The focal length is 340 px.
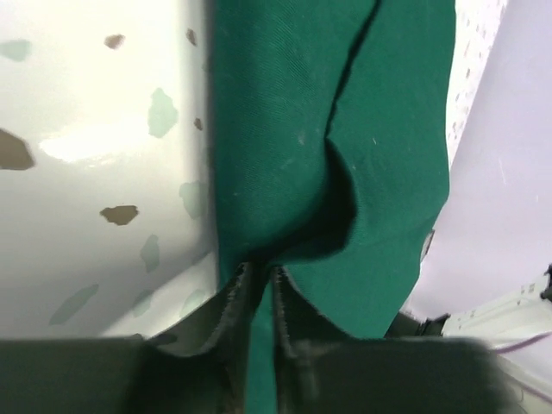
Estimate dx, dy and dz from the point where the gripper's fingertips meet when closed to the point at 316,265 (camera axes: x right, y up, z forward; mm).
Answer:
(26, -4, 22)

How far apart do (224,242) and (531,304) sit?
460 mm

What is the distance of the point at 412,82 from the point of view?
22.9 cm

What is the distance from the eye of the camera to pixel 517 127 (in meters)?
0.629

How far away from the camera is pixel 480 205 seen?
2.394 ft

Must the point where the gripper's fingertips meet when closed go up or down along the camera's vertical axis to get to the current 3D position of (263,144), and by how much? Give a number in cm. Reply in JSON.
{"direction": "up", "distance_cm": 4.8}

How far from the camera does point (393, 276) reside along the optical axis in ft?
0.909

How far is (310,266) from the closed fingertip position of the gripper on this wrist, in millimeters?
28

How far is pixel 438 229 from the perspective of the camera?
812 millimetres

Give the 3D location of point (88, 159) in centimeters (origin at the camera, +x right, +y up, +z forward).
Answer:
(-5.5, 1.4, 9.5)

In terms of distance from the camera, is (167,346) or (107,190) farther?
(107,190)

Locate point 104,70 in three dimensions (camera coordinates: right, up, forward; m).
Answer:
(-0.048, 0.038, 0.090)

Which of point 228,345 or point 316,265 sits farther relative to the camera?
point 316,265

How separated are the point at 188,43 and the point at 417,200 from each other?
198 mm

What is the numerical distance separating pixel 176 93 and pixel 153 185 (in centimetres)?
3.2

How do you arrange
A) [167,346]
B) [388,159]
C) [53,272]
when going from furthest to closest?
1. [388,159]
2. [53,272]
3. [167,346]

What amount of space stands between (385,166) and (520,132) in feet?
1.924

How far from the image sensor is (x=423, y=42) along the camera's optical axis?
0.228m

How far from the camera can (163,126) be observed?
111mm

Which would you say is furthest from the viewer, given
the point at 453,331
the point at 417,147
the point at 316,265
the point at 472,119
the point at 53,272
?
the point at 472,119

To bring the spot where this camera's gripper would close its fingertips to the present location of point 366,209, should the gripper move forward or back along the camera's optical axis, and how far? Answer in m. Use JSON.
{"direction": "forward", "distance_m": 0.033}

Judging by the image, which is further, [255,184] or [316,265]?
[316,265]

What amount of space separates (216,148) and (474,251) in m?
0.822

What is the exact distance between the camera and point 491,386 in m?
0.031

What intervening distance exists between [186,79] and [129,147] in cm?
3.0

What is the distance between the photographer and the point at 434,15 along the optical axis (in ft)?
0.763

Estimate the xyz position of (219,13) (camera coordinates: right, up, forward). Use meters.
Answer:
(-0.019, 0.060, 0.102)
